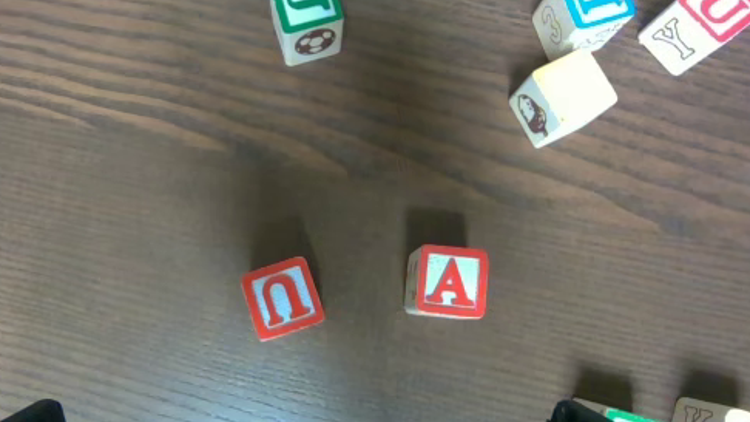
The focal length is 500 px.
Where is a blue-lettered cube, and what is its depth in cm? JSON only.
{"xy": [584, 11], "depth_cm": 23.3}
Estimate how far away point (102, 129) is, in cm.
26.2
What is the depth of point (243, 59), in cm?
26.6
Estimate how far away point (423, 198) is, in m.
0.25
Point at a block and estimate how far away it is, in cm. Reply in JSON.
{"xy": [306, 6], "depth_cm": 23.7}
